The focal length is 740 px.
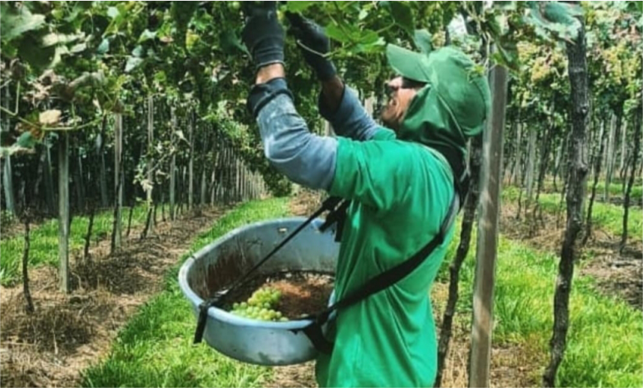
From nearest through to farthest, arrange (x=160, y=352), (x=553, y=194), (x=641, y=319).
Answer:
(x=160, y=352)
(x=641, y=319)
(x=553, y=194)

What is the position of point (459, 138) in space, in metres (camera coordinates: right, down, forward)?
(0.35, -0.14, 1.87)

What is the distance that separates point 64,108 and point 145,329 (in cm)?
207

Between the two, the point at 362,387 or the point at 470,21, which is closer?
the point at 362,387

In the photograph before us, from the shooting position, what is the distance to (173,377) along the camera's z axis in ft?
13.0

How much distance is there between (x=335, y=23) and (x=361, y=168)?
52 centimetres

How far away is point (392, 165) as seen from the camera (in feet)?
5.24

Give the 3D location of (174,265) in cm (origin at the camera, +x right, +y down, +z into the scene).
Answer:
(-152, 74, 766)

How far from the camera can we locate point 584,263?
26.1ft

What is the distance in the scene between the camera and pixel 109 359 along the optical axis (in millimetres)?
4137

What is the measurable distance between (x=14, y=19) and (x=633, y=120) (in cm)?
1820

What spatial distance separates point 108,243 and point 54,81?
25.0 ft

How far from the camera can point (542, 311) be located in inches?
196

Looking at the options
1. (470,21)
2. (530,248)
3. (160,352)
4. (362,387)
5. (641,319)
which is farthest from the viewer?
(530,248)

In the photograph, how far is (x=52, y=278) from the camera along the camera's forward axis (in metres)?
6.30

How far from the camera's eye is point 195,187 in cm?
1756

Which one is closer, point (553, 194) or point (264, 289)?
point (264, 289)

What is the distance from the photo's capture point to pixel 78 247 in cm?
840

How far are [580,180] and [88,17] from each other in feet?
6.28

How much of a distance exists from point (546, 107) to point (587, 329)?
33.9 feet

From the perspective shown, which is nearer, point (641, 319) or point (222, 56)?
point (222, 56)

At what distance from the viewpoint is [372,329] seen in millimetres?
1787

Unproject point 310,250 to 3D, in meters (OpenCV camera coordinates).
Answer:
(-0.03, 0.17, 2.20)
